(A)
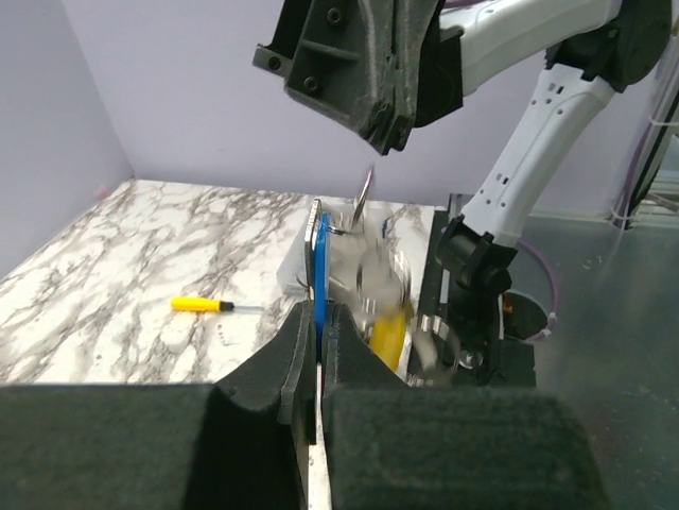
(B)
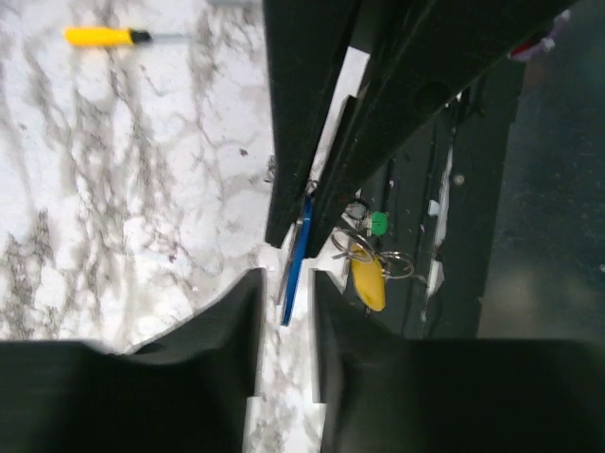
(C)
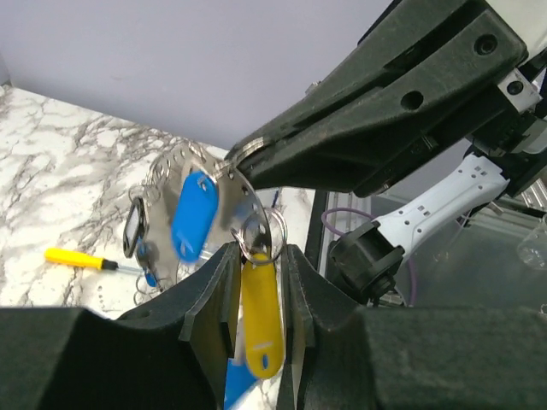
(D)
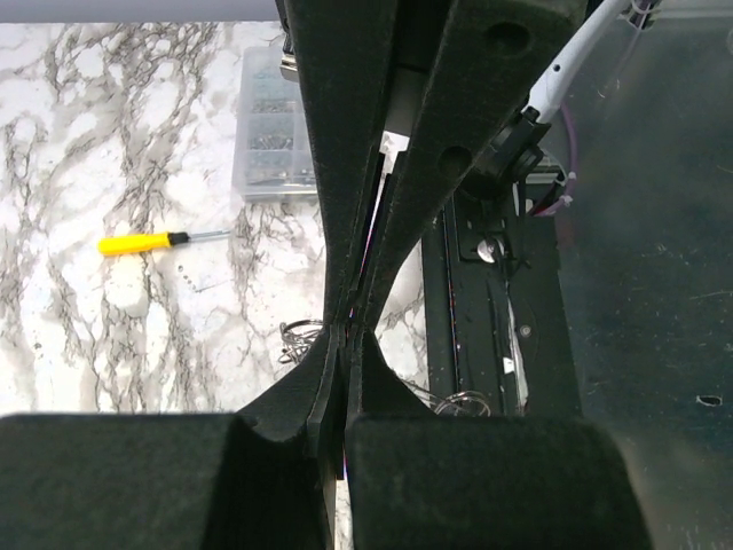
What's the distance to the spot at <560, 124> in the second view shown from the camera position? About 0.405 m
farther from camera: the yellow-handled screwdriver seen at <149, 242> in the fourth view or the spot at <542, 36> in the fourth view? The yellow-handled screwdriver seen at <149, 242> in the fourth view
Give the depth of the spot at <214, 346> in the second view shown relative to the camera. About 0.071 m
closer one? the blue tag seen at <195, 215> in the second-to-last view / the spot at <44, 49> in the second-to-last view The blue tag seen at <195, 215> in the second-to-last view
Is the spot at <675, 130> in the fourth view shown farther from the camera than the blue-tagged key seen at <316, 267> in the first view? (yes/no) Yes
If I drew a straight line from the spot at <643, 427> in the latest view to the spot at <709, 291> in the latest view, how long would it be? About 0.179 m
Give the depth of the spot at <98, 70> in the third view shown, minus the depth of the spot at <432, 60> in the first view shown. 0.397 m
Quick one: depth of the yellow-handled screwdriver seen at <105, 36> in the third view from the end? About 0.419 m
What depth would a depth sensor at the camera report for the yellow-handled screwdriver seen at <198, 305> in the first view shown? About 0.620 m
